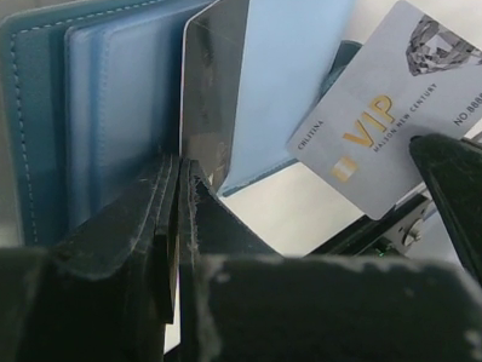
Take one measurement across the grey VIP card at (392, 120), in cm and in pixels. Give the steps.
Actual size ≈ 8.3 cm
Edges: (337, 189), (460, 37)
Size in pixels = √((460 - 337)² + (189 - 37)²) = 196 px
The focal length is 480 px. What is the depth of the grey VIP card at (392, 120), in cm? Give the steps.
Depth = focal length · actual size / size in pixels = 480 · 8.3 / 196 = 20.3 cm
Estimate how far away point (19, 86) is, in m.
0.115
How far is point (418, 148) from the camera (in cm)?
19.5
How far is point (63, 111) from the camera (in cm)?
12.6
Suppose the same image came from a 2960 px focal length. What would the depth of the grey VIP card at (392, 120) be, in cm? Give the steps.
Depth = focal length · actual size / size in pixels = 2960 · 8.3 / 196 = 125.3 cm
